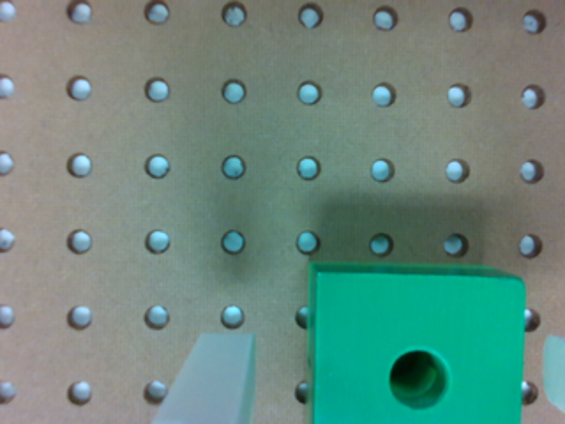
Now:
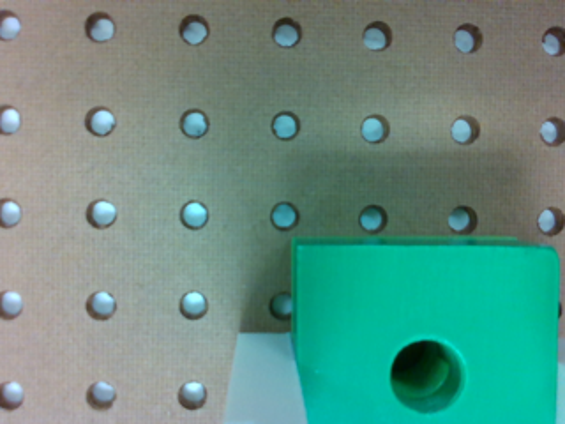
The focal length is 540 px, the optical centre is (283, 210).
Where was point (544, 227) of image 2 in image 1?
[525, 250]
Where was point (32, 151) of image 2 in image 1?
[101, 190]
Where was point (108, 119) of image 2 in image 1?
[163, 164]
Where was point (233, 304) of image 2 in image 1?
[266, 316]
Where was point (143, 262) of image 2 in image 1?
[191, 281]
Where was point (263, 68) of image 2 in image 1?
[290, 121]
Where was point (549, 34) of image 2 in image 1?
[528, 90]
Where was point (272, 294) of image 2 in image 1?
[298, 307]
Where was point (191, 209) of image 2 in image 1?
[230, 237]
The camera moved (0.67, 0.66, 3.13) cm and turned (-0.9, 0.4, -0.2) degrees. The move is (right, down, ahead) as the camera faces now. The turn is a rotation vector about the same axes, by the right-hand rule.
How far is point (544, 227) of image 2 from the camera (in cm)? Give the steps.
In image 1: (525, 250)
Lens distortion: small
Without the rotation = (525, 250) rotated by (0.9, -0.4, 0.2) degrees = (520, 242)
Shift in x = 520 - 544 = -24 px
Pixels from centre = 520 - 283 = 237 px
Depth = (focal length * move right - pixels from centre * move ahead) / shift = (540 * 0.67 - 237 * 3.13) / (-24) = (361.8 - 741.81) / (-24) = -380.01 / (-24) = 15.8 cm
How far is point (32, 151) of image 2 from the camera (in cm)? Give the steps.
In image 1: (101, 190)
Lens distortion: small
Without the rotation = (101, 190) rotated by (0.9, -0.4, 0.2) degrees = (97, 181)
Shift in x = 97 - 32 = 65 px
Pixels from centre = 97 - 283 = -186 px
Depth = (focal length * move right - pixels from centre * move ahead) / shift = (540 * 0.67 - (-186) * 3.13) / 65 = (361.8 - (-582.18)) / 65 = 943.98 / 65 = 14.5 cm
